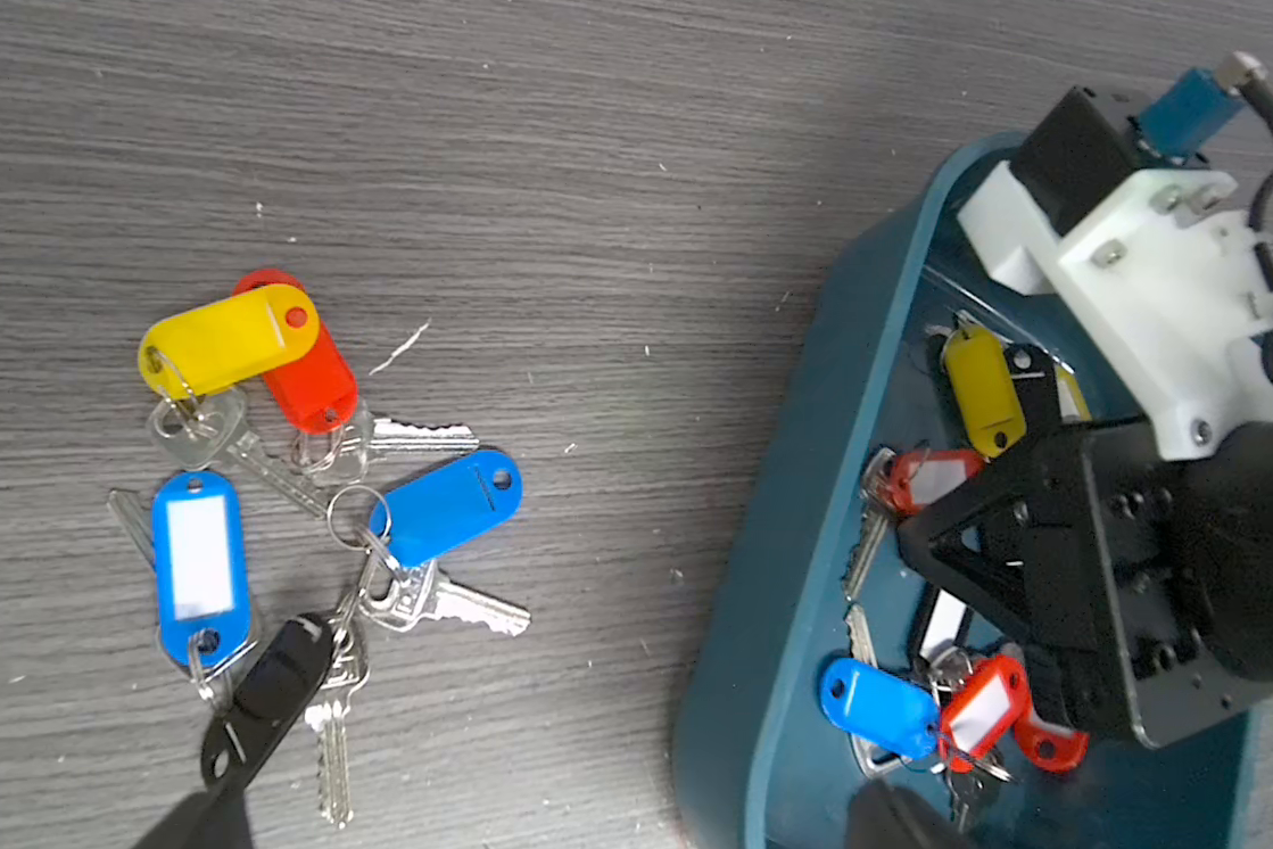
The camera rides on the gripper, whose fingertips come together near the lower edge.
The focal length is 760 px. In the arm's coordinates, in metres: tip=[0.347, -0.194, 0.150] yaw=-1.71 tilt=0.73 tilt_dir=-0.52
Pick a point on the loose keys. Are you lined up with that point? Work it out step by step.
Loose keys: pixel (197, 562)
Where the gripper would land if it went straight down: (384, 685)
Offset right in the picture ≈ -0.052 m
Offset up in the picture ≈ 0.032 m
Picture right, in the arm's axes = (cos(yaw), sin(yaw)) = (cos(-1.71), sin(-1.71)) = (-0.139, -0.990)
Picture up, in the arm's axes = (-sin(yaw), cos(yaw)) = (0.990, -0.139)
Move = offset right × picture right + offset up × picture up = -0.052 × (-0.139, -0.990) + 0.032 × (0.990, -0.139) = (0.039, 0.047) m
Target = tip + move = (0.347, -0.194) + (0.039, 0.047) = (0.386, -0.147) m
Distance to move = √(0.039² + 0.047²) = 0.061 m
Lined up (within 0.02 m)? 0.061 ≥ 0.02, so no
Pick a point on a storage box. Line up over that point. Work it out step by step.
Storage box: pixel (745, 789)
Where the gripper would land if it went straight down: (384, 685)
Offset right in the picture ≈ 0.077 m
Offset up in the picture ≈ -0.017 m
Picture right, in the arm's axes = (cos(yaw), sin(yaw)) = (cos(-1.71), sin(-1.71)) = (-0.139, -0.990)
Picture up, in the arm's axes = (-sin(yaw), cos(yaw)) = (0.990, -0.139)
Move = offset right × picture right + offset up × picture up = 0.077 × (-0.139, -0.990) + (-0.017) × (0.990, -0.139) = (-0.028, -0.074) m
Target = tip + move = (0.347, -0.194) + (-0.028, -0.074) = (0.319, -0.268) m
Distance to move = √((-0.028)² + (-0.074)²) = 0.079 m
Lined up already (within 0.02 m)? 0.079 ≥ 0.02, so no
